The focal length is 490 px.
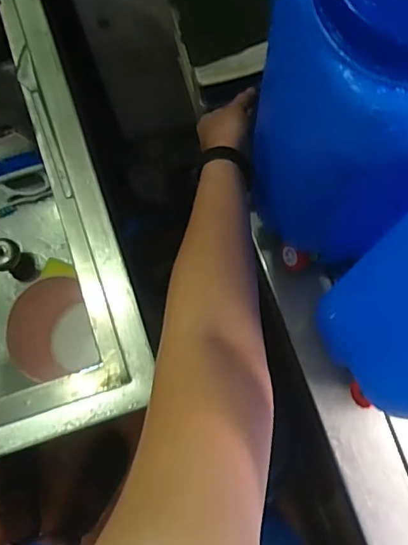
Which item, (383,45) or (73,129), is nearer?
(383,45)

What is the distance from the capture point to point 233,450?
0.27 meters

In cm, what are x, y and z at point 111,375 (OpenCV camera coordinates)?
(-8.5, 9.4, 43.5)

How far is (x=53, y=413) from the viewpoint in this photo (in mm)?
397

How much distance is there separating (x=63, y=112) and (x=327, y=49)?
0.25m

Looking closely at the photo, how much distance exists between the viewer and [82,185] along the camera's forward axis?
1.446 ft

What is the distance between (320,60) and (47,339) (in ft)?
1.81

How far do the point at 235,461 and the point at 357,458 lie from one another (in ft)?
1.36

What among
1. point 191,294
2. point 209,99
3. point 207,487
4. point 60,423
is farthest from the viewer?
point 209,99

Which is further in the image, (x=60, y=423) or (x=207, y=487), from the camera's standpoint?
(x=60, y=423)

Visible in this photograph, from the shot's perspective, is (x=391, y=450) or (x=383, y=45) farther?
(x=391, y=450)

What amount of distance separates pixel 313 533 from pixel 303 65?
1.14 m

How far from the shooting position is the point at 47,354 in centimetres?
71.9

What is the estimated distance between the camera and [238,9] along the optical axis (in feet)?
1.80

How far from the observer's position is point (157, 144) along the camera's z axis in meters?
1.01

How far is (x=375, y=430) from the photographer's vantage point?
616mm

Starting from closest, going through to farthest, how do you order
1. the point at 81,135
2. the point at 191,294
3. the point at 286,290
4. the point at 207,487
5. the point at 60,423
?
the point at 207,487, the point at 191,294, the point at 60,423, the point at 81,135, the point at 286,290

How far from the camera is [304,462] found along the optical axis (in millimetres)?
1196

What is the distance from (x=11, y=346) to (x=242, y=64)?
1.508 feet

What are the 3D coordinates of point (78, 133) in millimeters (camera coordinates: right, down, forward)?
(-114, -125, 452)

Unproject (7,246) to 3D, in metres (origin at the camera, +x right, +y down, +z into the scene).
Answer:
(-0.317, -0.040, 0.781)

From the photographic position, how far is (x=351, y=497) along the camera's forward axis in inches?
23.83

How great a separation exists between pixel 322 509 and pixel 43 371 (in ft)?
2.73
